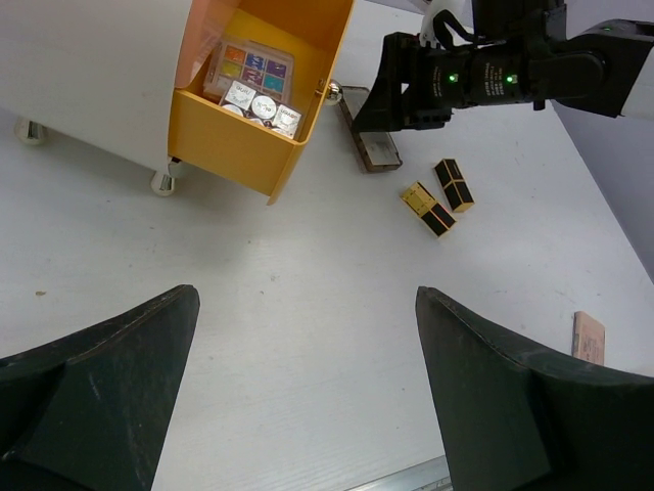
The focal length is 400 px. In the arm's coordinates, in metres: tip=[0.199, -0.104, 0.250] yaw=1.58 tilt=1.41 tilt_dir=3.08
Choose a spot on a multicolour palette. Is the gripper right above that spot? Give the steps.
Multicolour palette: at (255, 72)
Where the gripper would land: (204, 393)
Gap right in the image ~ -0.012 m, ignoring height (the point only appears right of the landing spot because of the viewpoint)
Gap up in the image ~ 0.251 m
Image right, in the arm's axes = (cos(yaw), sin(yaw)) = (cos(1.58), sin(1.58)) = (-0.009, 1.000)
Image up, in the arm's axes = (-sin(yaw), cos(yaw)) = (-1.000, -0.009)
Move = gap right * image right + gap up * image up = -0.012 * (-0.009, 1.000) + 0.251 * (-1.000, -0.009) = (-0.251, -0.014) m
Goal = tip + move = (0.199, -0.104) + (-0.251, -0.014) = (-0.052, -0.118) m
Distance to move = sqrt((-0.251)**2 + (-0.014)**2) = 0.251 m
Lined up (within 0.02 m)? 0.251 >= 0.02, so no
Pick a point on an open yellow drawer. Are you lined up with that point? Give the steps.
Open yellow drawer: at (230, 153)
Where the gripper would land: (204, 393)
Gap right in the image ~ -0.024 m, ignoring height (the point only appears right of the landing spot because of the viewpoint)
Gap up in the image ~ 0.140 m
Image right, in the arm's axes = (cos(yaw), sin(yaw)) = (cos(1.58), sin(1.58)) = (-0.009, 1.000)
Image up, in the arm's axes = (-sin(yaw), cos(yaw)) = (-1.000, -0.009)
Move = gap right * image right + gap up * image up = -0.024 * (-0.009, 1.000) + 0.140 * (-1.000, -0.009) = (-0.140, -0.025) m
Goal = tip + move = (0.199, -0.104) + (-0.140, -0.025) = (0.059, -0.129) m
Distance to move = sqrt((-0.140)**2 + (-0.025)**2) = 0.142 m
Lined up (within 0.02 m)? 0.142 >= 0.02, so no
